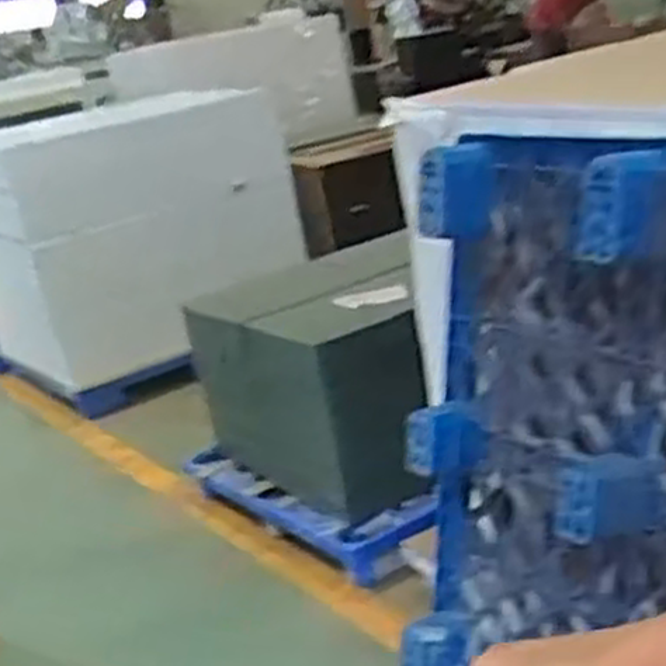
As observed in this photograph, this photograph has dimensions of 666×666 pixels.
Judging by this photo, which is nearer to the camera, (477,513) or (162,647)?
(477,513)

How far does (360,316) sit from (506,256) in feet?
2.547

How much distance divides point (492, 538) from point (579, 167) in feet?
2.349

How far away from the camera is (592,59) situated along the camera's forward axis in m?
2.345

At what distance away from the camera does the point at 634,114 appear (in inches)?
66.21

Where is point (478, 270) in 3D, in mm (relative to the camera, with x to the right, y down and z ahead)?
(271, -116, 1966)

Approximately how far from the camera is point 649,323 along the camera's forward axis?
1.761m

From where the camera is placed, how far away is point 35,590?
2506 millimetres

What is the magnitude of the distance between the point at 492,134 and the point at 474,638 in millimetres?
948

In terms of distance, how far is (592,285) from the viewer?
1748 millimetres

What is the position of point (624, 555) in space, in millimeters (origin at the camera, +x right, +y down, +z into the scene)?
(476, 362, 1677)

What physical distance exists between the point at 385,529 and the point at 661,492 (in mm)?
1081

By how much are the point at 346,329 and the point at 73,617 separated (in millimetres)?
926

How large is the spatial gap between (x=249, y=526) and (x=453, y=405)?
3.352 feet

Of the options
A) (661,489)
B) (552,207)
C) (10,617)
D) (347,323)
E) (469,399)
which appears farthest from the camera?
(347,323)

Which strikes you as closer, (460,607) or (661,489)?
(661,489)

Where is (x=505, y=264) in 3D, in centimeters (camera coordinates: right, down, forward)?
(31.4, -12.4, 192.7)

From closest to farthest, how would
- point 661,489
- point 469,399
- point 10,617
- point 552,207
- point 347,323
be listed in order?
point 661,489
point 552,207
point 469,399
point 10,617
point 347,323

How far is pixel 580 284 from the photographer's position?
1770mm

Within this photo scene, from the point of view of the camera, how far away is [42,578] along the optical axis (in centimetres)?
256.9

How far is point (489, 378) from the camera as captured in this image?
6.575 ft

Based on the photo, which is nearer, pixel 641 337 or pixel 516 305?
pixel 641 337

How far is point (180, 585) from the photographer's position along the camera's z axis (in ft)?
8.614
